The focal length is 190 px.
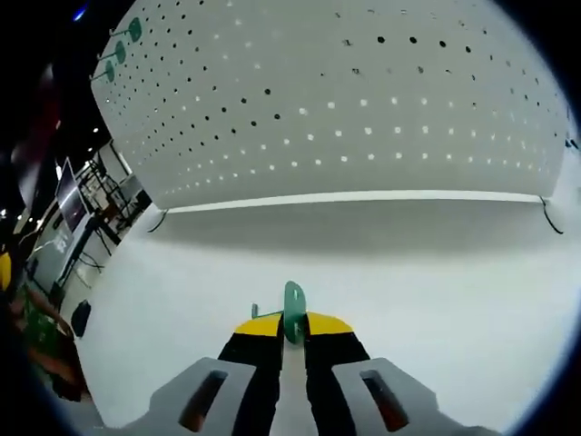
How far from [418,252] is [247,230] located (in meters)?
0.176

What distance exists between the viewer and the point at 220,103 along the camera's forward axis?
153mm

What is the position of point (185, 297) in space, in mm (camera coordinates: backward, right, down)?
(-170, -114, 77)

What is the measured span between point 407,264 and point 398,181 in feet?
0.275

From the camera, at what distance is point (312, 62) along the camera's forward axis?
0.108 metres

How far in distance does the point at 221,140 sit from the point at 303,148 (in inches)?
3.69

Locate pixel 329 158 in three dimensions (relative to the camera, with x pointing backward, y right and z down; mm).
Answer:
(-172, 34, -63)

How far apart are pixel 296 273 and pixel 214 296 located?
0.082 meters

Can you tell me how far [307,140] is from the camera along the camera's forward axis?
0.539ft

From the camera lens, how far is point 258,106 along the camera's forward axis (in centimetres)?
15.0

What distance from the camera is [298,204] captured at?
8.62 inches

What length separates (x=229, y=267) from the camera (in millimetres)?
183

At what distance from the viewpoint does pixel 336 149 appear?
0.534 feet

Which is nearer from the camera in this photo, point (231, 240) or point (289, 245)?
point (289, 245)

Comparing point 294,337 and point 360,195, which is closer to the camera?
point 294,337

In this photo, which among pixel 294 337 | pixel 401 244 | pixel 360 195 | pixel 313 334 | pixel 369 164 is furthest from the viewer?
pixel 360 195

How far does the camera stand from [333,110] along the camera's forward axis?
0.136m
